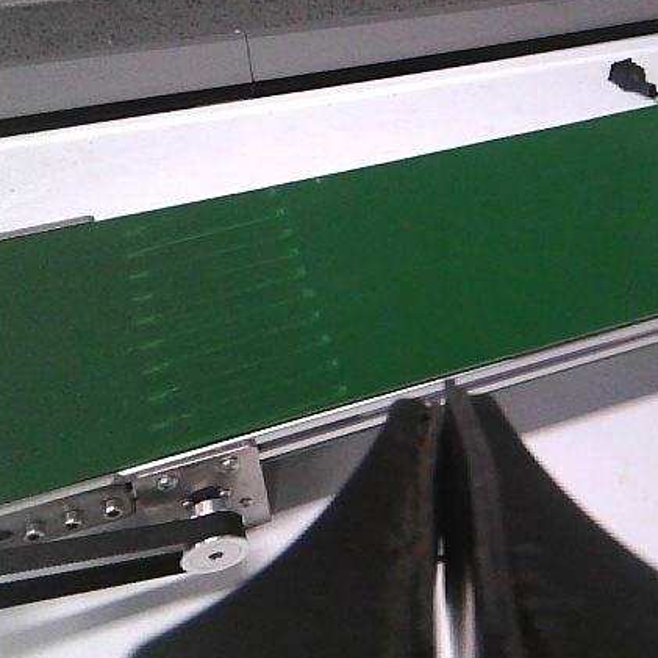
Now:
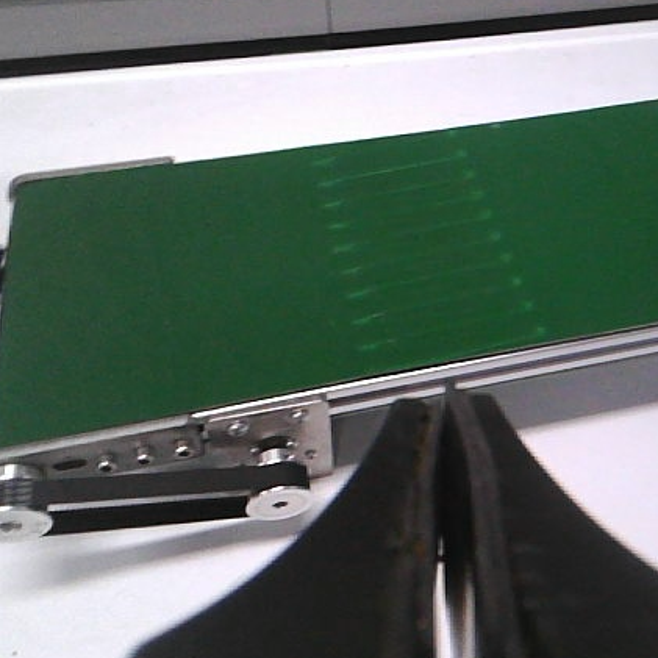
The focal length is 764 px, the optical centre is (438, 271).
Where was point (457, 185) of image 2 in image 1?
[377, 223]
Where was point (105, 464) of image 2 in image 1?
[32, 533]
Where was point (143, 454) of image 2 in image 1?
[70, 518]
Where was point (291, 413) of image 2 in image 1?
[220, 461]
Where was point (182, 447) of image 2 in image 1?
[110, 507]
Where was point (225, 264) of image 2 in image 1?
[149, 320]
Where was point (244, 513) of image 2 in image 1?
[180, 568]
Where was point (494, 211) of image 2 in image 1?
[415, 246]
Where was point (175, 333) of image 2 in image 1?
[99, 393]
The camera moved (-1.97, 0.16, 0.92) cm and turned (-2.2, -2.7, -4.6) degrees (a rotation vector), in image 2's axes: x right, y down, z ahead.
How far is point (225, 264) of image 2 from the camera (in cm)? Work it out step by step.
Same point in image 1: (149, 320)
Lens distortion: small
Without the rotation = (149, 320) rotated by (2.2, 2.7, 4.6) degrees = (188, 269)
Parallax in x = 188 - 225 = -37 px
Pixels from centre = 188 - 438 = -250 px
Depth = (focal length * move right - pixels from centre * move ahead) / parallax = (764 * (-1.97) - (-250) * 0.92) / (-37) = (-1505.08 - (-230)) / (-37) = -1275.08 / (-37) = 34.5 cm
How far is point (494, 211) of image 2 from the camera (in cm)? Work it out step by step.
Same point in image 1: (415, 246)
Lens distortion: small
Without the rotation = (415, 246) rotated by (2.2, 2.7, 4.6) degrees = (454, 216)
Parallax in x = 454 - 494 = -40 px
Pixels from centre = 454 - 438 = 16 px
Depth = (focal length * move right - pixels from centre * move ahead) / parallax = (764 * (-1.97) - 16 * 0.92) / (-40) = (-1505.08 - 14.72) / (-40) = -1519.8 / (-40) = 38.0 cm
